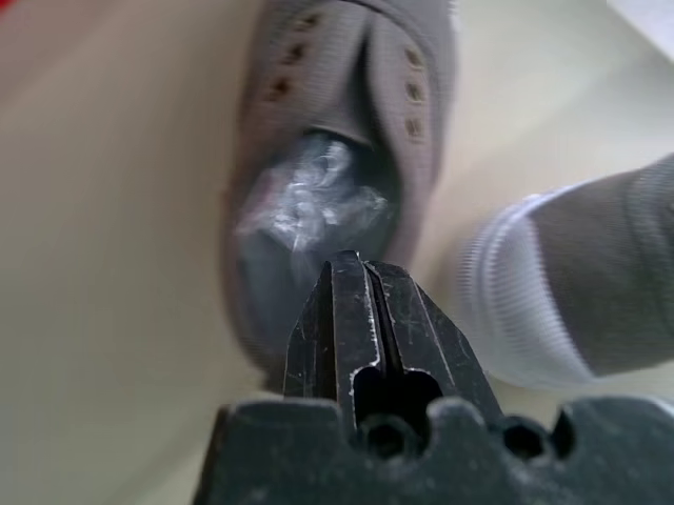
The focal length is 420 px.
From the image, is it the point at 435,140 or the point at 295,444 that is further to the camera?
the point at 435,140

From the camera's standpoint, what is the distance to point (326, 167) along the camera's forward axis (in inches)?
4.32

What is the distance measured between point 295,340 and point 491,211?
4.36 inches

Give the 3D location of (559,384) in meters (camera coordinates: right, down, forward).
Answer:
(0.073, 0.043, 0.132)

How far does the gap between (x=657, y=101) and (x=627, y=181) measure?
9.5 cm

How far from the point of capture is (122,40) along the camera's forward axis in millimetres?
149

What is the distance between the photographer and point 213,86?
0.496ft

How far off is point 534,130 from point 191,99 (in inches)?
5.28

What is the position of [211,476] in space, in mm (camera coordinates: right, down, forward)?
(-13, 24, 44)

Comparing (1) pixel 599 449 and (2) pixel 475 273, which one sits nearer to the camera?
(1) pixel 599 449

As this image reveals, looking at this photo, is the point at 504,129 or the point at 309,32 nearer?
the point at 309,32

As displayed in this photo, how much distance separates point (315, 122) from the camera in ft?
0.343

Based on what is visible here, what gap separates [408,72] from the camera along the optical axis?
0.384 ft

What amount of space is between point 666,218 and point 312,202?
0.297 ft

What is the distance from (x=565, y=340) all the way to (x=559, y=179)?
7.4cm

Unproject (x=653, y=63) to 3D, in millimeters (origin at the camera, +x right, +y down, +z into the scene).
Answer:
(142, -83, 182)

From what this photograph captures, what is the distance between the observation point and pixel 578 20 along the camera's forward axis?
0.179 meters

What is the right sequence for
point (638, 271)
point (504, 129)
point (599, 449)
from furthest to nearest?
point (504, 129) > point (638, 271) > point (599, 449)

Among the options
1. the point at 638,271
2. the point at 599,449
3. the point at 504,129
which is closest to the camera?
the point at 599,449

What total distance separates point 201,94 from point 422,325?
0.405 feet

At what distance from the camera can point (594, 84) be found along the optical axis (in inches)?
6.90

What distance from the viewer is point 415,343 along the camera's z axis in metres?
0.066

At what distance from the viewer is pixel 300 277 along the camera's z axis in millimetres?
109
